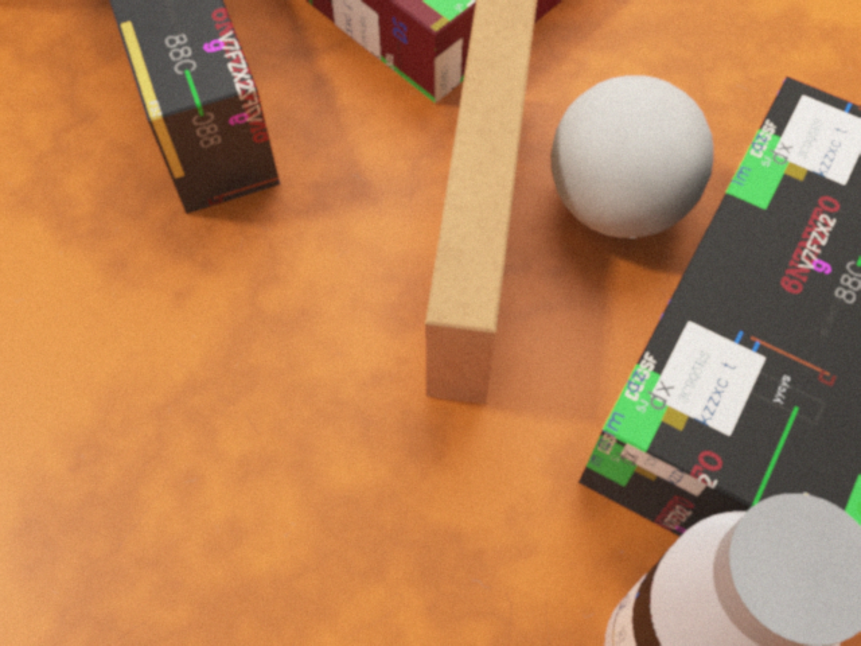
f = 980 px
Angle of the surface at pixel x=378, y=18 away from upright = 0 deg
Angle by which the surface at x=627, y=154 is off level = 37 deg
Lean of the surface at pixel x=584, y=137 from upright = 42 deg
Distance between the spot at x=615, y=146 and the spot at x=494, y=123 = 4 cm
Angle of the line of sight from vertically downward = 26 deg
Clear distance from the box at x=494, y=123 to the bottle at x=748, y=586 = 8 cm
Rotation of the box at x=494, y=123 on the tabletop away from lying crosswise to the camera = 82 deg
